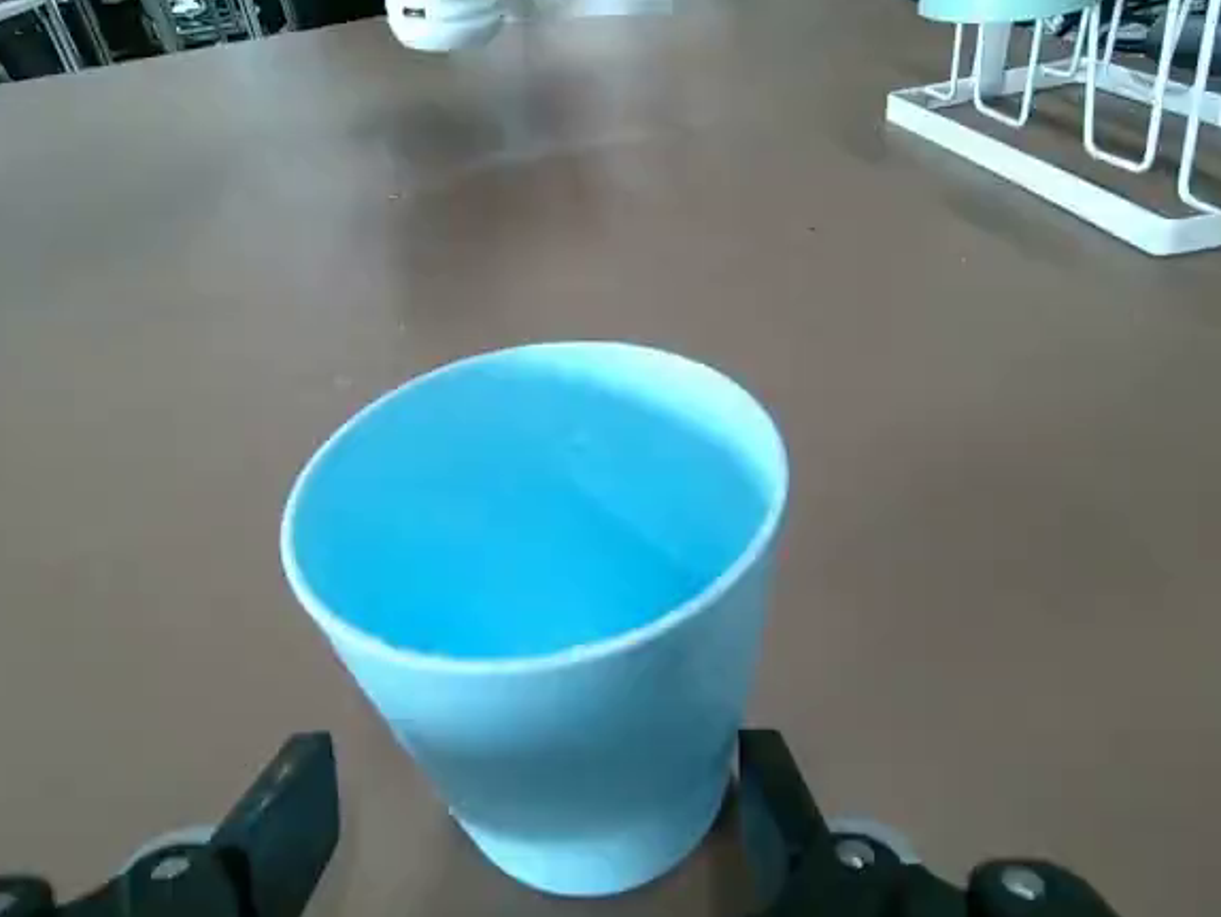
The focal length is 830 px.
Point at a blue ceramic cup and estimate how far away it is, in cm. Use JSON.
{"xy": [526, 543], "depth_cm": 17.1}
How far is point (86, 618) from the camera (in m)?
0.235
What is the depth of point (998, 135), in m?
0.424
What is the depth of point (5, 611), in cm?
24.2
